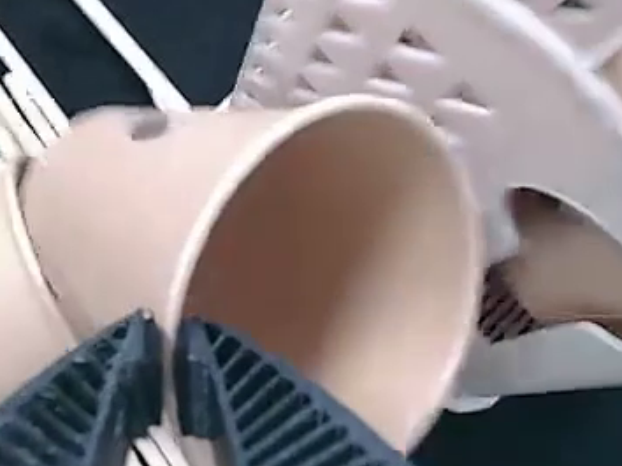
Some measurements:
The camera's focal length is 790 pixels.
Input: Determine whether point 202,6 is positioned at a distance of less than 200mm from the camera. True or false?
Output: false
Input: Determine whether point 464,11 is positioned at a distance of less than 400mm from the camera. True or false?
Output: true
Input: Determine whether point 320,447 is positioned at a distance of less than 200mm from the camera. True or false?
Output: true
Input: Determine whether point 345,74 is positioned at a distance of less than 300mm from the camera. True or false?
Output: true
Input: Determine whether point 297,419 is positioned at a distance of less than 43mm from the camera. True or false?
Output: false
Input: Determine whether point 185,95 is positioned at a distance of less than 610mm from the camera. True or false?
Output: true
